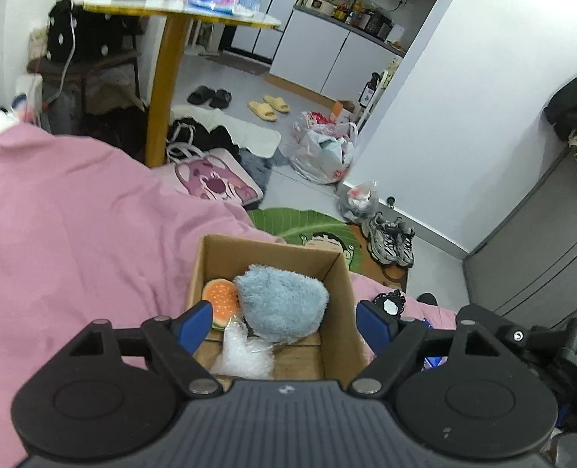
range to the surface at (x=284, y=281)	27.3 cm
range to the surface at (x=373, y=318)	11.8 cm
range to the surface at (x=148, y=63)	108.4 cm
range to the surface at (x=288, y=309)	26.1 cm
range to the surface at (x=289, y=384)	6.1 cm
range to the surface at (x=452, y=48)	79.3 cm
